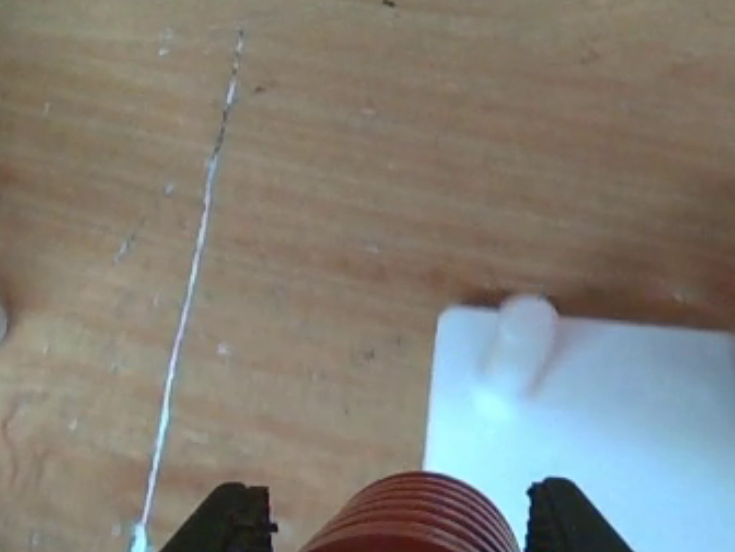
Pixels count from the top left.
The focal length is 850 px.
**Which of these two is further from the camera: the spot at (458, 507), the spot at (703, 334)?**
The spot at (703, 334).

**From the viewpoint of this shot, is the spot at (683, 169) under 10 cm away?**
No.

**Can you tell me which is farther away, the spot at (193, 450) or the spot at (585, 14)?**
The spot at (585, 14).

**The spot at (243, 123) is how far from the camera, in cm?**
Approximately 28.6 cm.

